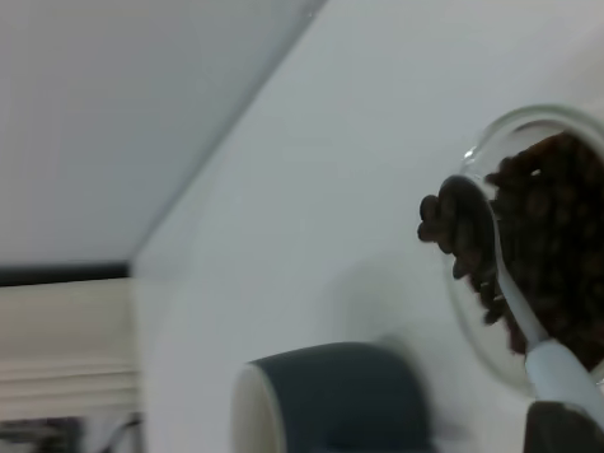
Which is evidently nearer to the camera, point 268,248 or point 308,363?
point 308,363

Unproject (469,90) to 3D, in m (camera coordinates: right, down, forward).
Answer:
(0.080, -0.064, 0.370)

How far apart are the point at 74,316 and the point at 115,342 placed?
5.9 cm

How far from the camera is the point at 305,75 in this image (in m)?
0.530

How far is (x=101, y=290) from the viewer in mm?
969

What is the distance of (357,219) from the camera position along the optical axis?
466 millimetres

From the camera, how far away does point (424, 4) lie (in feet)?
1.327

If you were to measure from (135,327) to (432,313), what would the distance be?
63.7 centimetres

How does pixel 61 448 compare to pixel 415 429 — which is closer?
pixel 415 429

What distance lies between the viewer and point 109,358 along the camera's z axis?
0.950m

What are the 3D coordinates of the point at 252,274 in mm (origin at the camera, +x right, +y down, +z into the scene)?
(-40, 38, 617)

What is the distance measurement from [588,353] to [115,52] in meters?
0.434

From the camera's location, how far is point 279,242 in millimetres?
570

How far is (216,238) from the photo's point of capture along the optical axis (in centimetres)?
69.3

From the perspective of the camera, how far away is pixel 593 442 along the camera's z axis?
10.7cm

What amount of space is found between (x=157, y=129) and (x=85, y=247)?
0.292m

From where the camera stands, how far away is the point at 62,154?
688 millimetres

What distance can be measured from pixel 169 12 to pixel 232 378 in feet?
1.017

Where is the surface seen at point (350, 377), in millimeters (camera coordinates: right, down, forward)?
(24, 76, 389)

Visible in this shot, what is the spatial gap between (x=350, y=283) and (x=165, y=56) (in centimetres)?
22.6

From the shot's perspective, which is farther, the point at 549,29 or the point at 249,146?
the point at 249,146

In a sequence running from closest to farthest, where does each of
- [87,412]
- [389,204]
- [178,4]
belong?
[389,204]
[178,4]
[87,412]

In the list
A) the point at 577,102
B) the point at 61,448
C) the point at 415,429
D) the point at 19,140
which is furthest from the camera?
the point at 61,448
